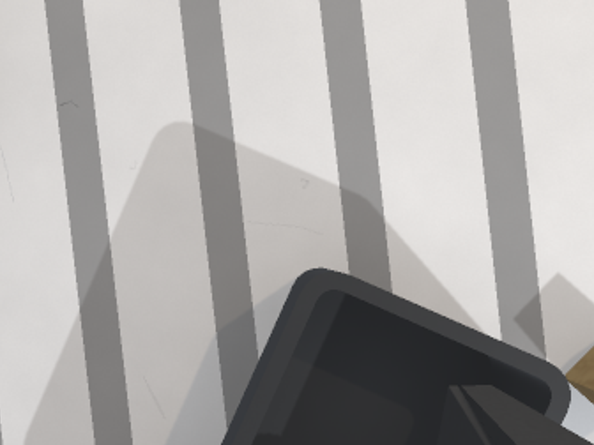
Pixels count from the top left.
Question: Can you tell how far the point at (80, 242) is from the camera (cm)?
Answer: 22.3cm

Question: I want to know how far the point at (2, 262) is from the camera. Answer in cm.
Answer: 22.1cm

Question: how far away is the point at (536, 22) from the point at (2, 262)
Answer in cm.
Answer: 21.0cm

